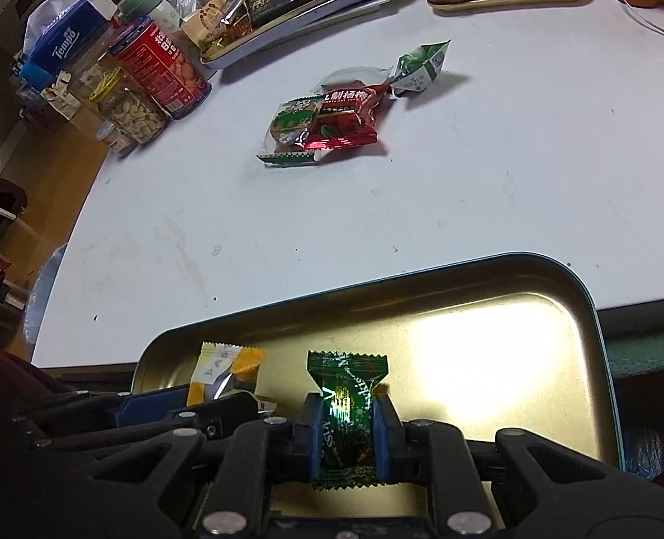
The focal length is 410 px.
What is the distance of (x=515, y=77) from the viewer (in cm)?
30.4

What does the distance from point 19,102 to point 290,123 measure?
13.071 feet

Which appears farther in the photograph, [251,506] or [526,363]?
[526,363]

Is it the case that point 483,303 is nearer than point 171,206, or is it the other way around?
point 483,303

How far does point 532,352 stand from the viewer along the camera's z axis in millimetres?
194

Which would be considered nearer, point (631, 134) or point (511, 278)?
point (511, 278)

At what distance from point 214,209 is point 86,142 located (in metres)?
2.171

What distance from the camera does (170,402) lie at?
0.197 meters

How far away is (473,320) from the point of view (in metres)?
0.218

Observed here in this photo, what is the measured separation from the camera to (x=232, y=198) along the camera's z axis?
392 mm

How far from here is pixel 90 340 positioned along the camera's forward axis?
40.9cm

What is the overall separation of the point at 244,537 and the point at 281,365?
22.1cm

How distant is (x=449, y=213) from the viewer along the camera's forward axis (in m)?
0.271

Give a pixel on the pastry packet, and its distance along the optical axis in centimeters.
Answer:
(223,372), 20.0 centimeters

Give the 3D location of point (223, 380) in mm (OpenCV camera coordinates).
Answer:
(-54, 54, 196)

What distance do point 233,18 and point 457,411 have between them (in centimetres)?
55.0

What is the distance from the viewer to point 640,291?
0.187m

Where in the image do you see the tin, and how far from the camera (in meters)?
[586,316], 0.171 meters

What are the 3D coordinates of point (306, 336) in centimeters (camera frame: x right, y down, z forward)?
(-1.7, 4.3, 26.7)

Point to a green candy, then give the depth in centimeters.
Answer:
(347, 411), 12.7 centimeters
